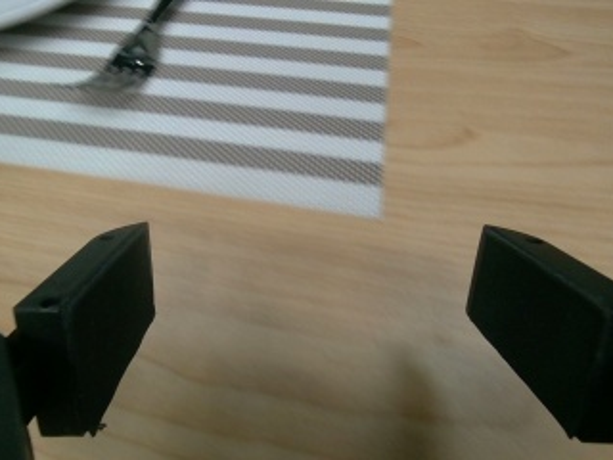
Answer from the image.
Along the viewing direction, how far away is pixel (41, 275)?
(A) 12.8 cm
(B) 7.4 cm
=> A
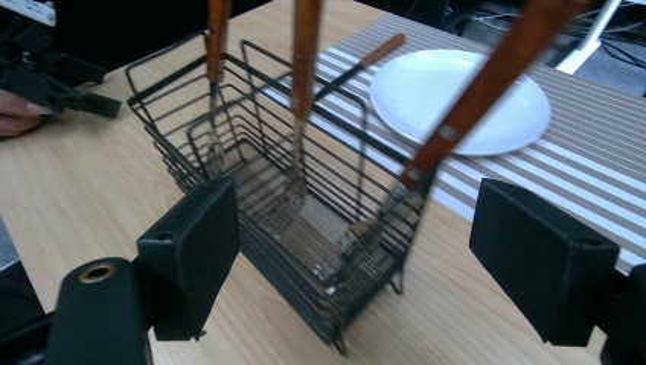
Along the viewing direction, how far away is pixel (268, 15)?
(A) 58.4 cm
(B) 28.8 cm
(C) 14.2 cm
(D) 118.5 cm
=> A
